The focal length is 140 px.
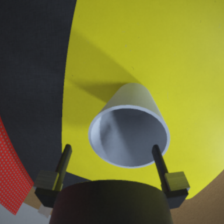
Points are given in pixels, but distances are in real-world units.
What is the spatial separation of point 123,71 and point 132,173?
0.245 m

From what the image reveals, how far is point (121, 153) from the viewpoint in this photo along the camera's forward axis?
0.176 m

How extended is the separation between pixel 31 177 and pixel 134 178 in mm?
419

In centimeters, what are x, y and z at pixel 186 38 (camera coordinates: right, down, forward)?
(10.7, -10.5, 16.6)

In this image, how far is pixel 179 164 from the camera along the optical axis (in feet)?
0.934

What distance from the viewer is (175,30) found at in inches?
6.43

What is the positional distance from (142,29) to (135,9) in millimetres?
31

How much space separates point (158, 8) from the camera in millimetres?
152

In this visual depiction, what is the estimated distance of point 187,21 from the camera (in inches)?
6.02

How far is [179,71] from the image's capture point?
192 mm

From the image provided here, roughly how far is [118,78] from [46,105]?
15.9 centimetres

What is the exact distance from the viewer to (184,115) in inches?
8.89

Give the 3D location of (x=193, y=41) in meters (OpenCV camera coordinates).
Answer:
(0.119, -0.103, 0.164)

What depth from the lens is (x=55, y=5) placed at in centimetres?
17.0

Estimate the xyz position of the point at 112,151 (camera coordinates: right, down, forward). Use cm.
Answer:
(0.0, 5.0, 17.4)

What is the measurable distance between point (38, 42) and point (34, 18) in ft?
0.153

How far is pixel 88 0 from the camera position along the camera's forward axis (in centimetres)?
16.2
